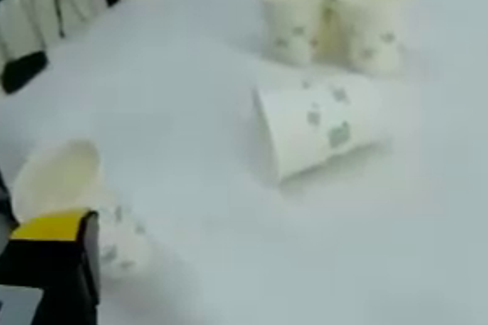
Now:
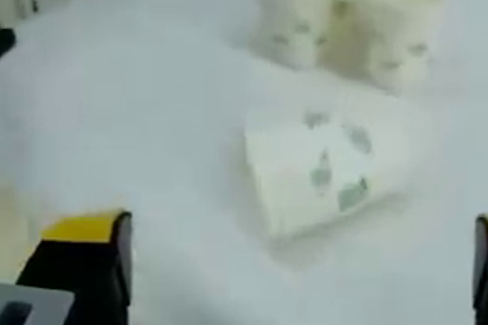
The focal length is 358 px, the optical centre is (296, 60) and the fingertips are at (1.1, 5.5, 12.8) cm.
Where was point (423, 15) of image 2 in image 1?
[387, 8]
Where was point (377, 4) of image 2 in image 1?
[352, 5]
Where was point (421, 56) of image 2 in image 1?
[391, 43]
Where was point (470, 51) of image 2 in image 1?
[439, 41]
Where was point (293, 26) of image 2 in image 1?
[290, 30]
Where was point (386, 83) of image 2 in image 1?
[367, 69]
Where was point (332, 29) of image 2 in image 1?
[322, 32]
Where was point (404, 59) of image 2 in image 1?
[378, 47]
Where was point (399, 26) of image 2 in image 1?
[370, 19]
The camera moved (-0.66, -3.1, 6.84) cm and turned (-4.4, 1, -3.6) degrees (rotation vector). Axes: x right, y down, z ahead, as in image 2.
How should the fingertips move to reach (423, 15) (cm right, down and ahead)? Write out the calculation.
In image 1: (387, 8)
Lens distortion: small
With the camera's turn undone = (387, 8) rotated by (4.4, -1, 3.6) degrees = (386, -14)
Disparity in x = 386 - 423 = -37 px
Pixels from centre = 386 - 296 = 90 px
Depth = (focal length * move right - pixels from centre * move ahead) / disparity = (358 * (-0.66) - 90 * 6.84) / (-37) = (-236.28 - 615.6) / (-37) = -851.88 / (-37) = 23.0 cm
Right of the camera ~ 8.5 cm
Down from the camera ~ -3.0 cm
Offset = (right, down, depth) - fingertips = (8.5, -3.0, 23.0) - (1.1, 5.5, 12.8) = (7.4, -8.5, 10.2) cm
If I closed now, would that point be between the fingertips? no
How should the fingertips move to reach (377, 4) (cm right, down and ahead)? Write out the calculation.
In image 1: (352, 5)
Lens distortion: small
With the camera's turn undone = (352, 5) rotated by (4.4, -1, 3.6) degrees = (351, -20)
Disparity in x = 351 - 377 = -26 px
Pixels from centre = 351 - 296 = 55 px
Depth = (focal length * move right - pixels from centre * move ahead) / disparity = (358 * (-0.66) - 55 * 6.84) / (-26) = (-236.28 - 376.2) / (-26) = -612.48 / (-26) = 23.6 cm
Right of the camera = (x - centre x) * depth / focal length = (377 - 296) * 23.6 / 358 = 5.3 cm
Down from the camera = (y - centre y) * depth / focal length = (4 - 60) * 23.6 / 358 = -3.7 cm
Offset = (right, down, depth) - fingertips = (5.3, -3.7, 23.6) - (1.1, 5.5, 12.8) = (4.2, -9.2, 10.8) cm
If I closed now, would that point be between the fingertips? no
